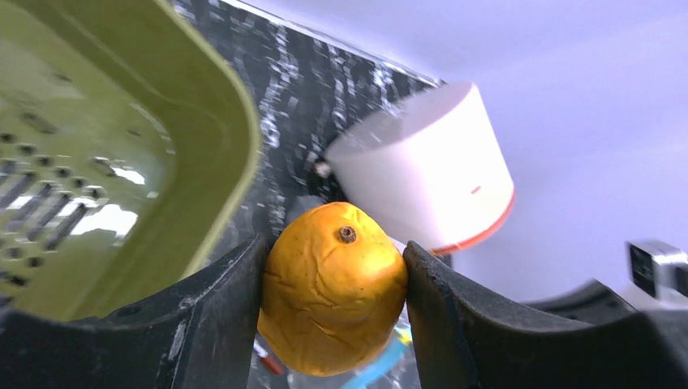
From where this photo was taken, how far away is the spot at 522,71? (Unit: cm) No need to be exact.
83 centimeters.
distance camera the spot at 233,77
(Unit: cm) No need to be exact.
Roughly 30 centimeters from the viewpoint.
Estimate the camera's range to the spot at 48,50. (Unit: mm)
The depth is 321 millimeters.
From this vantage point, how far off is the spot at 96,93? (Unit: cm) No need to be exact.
About 35 centimeters from the camera.
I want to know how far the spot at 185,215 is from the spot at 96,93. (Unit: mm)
About 158 millimeters.
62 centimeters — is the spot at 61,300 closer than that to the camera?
yes
